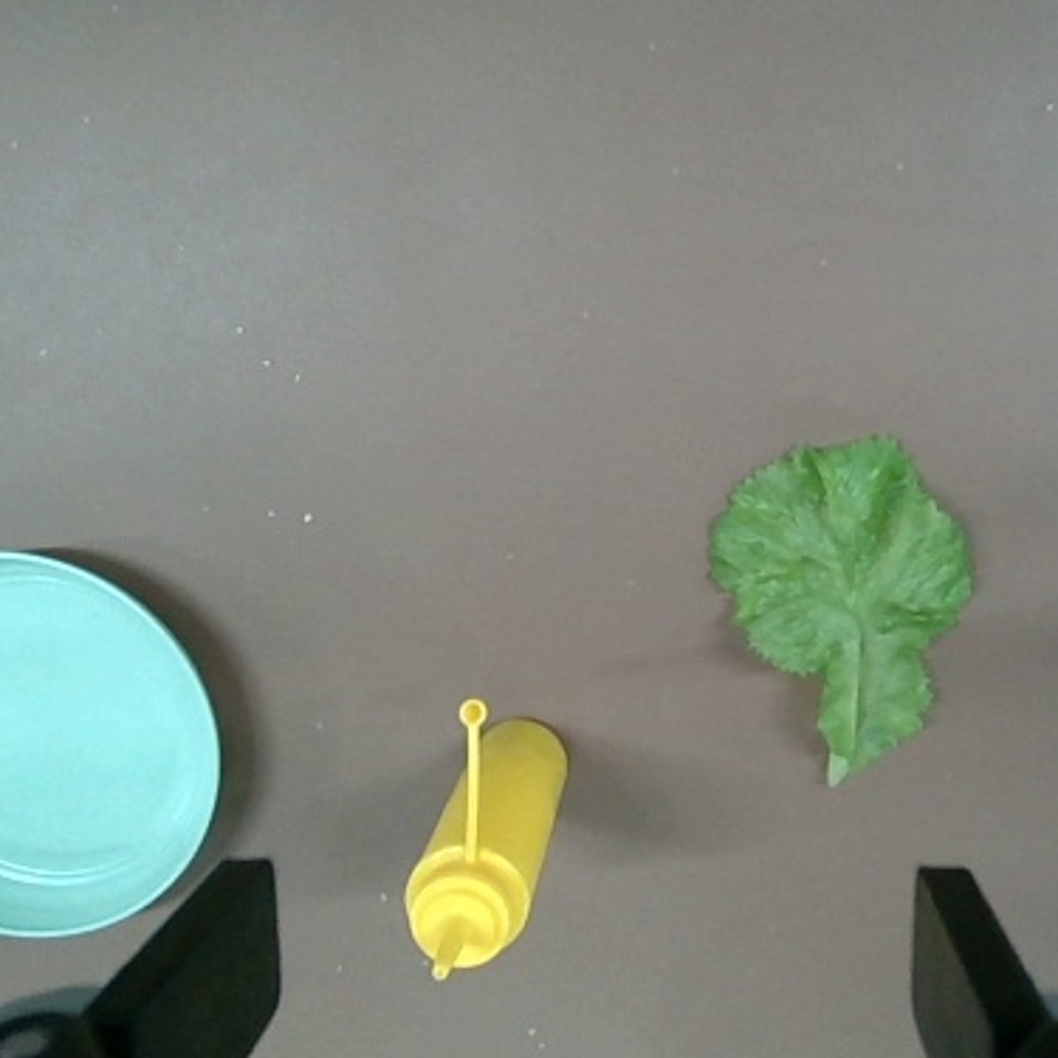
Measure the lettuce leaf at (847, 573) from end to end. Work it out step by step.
True size: about 14.2 cm
Edge pixels: (780, 457), (925, 708)
Size in the image = sqrt((925 - 780)^2 + (708 - 457)^2) = 290 px
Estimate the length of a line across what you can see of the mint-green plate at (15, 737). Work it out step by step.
True size: about 19.6 cm
Edge pixels: (18, 554), (18, 935)
Size in the image = 935 - 554 = 381 px
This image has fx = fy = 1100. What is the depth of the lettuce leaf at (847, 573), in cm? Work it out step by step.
Depth = focal length * true size / size in the image = 1100 * 14.2 / 290 = 53.9 cm
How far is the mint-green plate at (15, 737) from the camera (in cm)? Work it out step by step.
Depth = focal length * true size / size in the image = 1100 * 19.6 / 381 = 56.6 cm
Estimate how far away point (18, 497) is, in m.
0.536
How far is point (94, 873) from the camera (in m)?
0.555
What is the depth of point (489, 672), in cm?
54.6
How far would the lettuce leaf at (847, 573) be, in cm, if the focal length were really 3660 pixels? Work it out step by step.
Depth = focal length * true size / size in the image = 3660 * 14.2 / 290 = 179.2 cm
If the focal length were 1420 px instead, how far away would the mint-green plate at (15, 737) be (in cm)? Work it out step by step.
Depth = focal length * true size / size in the image = 1420 * 19.6 / 381 = 73.0 cm
